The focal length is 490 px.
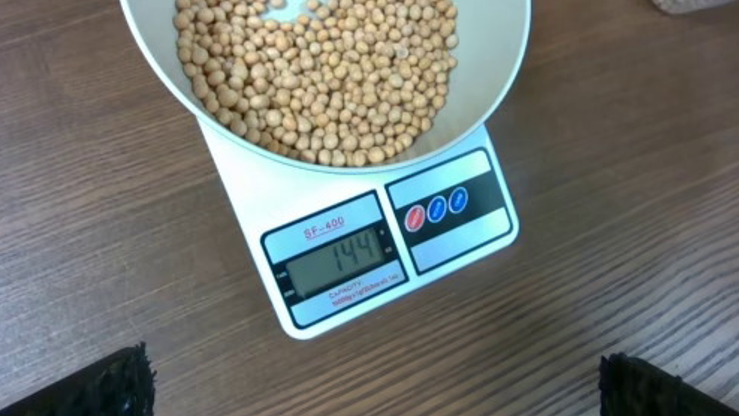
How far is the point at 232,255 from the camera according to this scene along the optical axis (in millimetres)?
271

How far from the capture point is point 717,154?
1.150 ft

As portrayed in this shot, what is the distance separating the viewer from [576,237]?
0.318 m

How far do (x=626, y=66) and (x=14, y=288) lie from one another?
40.1cm

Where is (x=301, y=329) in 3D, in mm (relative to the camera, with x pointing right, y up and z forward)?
(-36, -65, 260)

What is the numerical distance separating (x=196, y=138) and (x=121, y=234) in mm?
64

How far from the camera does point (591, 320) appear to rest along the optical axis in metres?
0.312

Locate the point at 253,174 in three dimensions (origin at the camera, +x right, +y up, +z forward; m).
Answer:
(-0.060, 0.018, 0.255)

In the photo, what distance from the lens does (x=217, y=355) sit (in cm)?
26.3

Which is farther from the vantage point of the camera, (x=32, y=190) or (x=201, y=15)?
(x=32, y=190)

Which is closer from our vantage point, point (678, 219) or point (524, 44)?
point (524, 44)

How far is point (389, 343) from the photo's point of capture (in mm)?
283

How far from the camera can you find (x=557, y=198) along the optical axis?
318 mm

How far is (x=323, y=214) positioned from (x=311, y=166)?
85 millimetres

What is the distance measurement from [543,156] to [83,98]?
0.276 m

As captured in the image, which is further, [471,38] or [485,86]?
[471,38]

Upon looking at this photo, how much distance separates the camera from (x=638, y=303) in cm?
32.2
